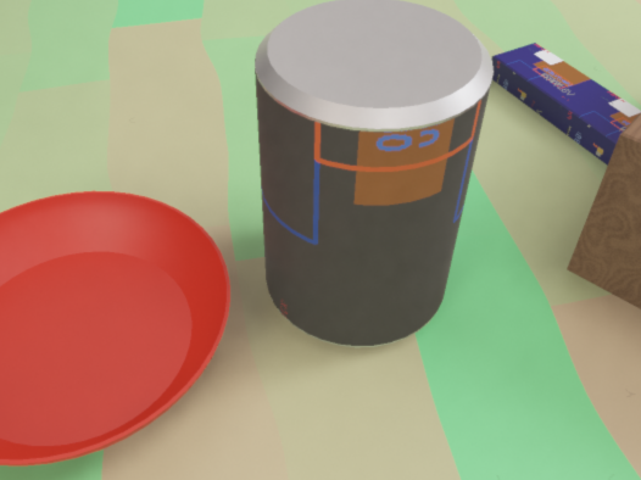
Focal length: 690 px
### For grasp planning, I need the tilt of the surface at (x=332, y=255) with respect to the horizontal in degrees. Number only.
90

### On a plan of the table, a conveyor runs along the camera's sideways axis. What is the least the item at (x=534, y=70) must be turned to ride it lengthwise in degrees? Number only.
61

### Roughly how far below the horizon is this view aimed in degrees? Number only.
46

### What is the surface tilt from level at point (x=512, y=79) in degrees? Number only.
89

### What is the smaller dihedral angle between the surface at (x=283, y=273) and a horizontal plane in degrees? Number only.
90

